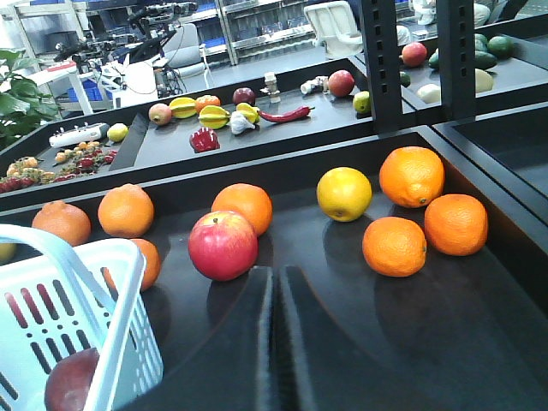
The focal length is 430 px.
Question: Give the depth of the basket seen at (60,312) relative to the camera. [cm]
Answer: approximately 45.8 centimetres

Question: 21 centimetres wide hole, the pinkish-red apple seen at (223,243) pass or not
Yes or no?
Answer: yes

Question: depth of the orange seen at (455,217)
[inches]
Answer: approximately 20.1 inches

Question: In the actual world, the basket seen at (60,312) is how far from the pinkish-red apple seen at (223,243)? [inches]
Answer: approximately 8.0 inches

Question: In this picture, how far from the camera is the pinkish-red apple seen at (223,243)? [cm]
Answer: approximately 56.5 centimetres

